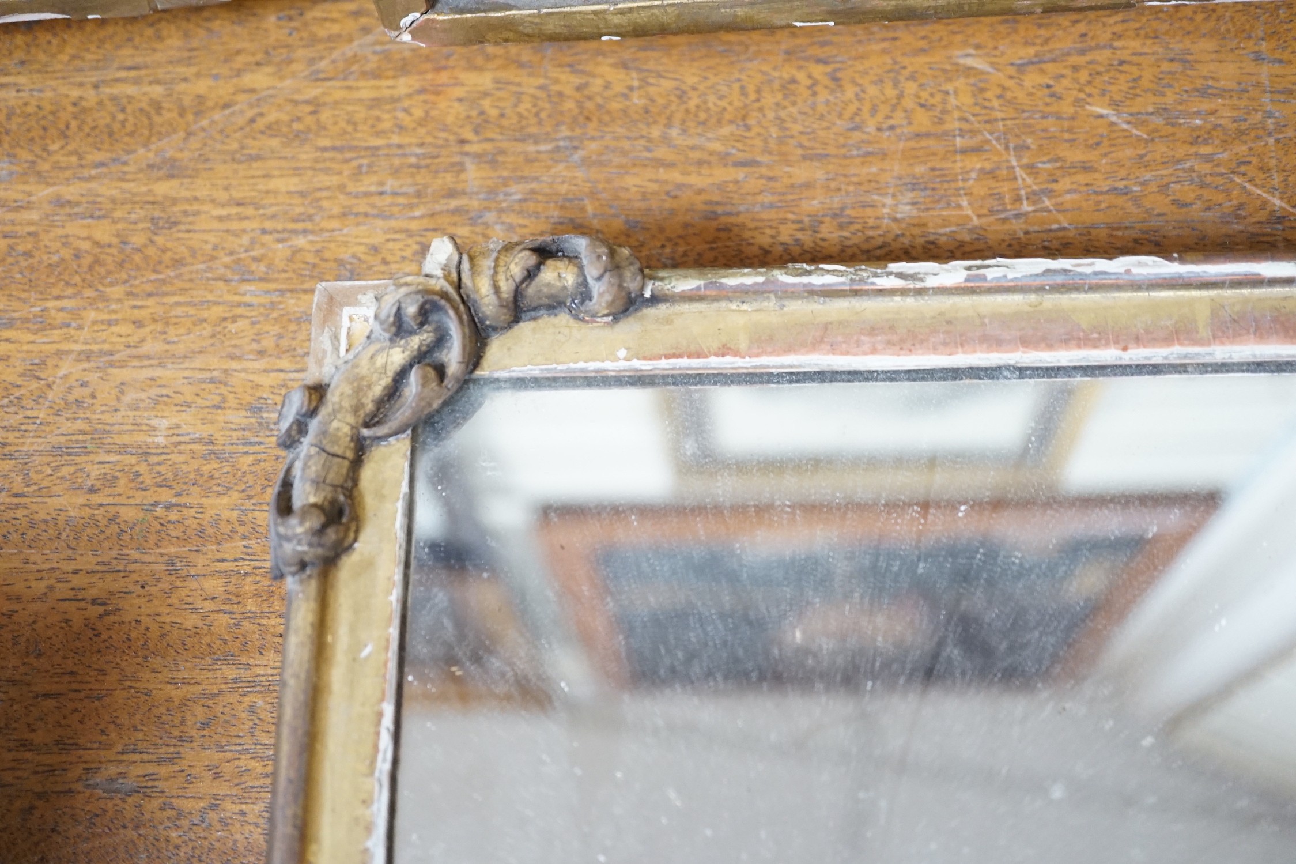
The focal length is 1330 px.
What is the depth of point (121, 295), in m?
0.330
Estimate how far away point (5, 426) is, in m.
0.325
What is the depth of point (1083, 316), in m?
0.289
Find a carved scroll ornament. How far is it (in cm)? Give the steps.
Position in the image: (423, 369)
Edge pixels: (269, 514), (578, 234)
Size in the image = sqrt((578 - 269)^2 + (514 - 234)^2) = 417 px
Physical size ≈ 9.0 cm
Distance = focal length * physical size / size in the image = 1330 * 9.0 / 417 = 28.7 cm
